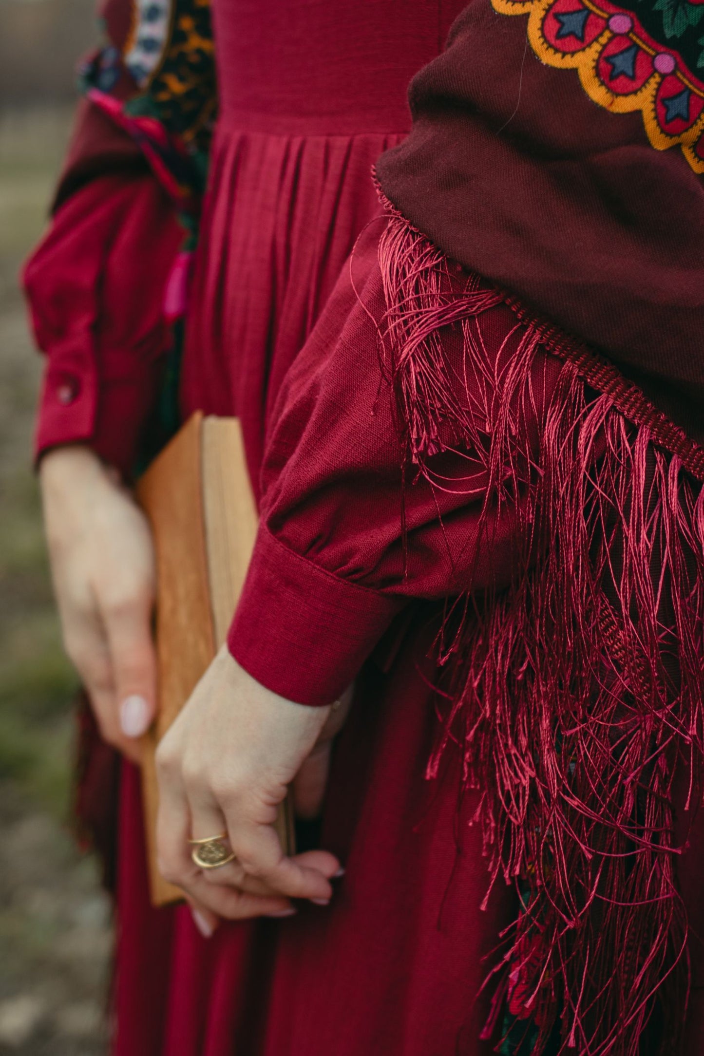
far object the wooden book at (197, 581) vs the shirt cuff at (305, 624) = wooden book
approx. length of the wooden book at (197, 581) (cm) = 22.1
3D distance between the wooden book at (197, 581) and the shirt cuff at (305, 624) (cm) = 11.6
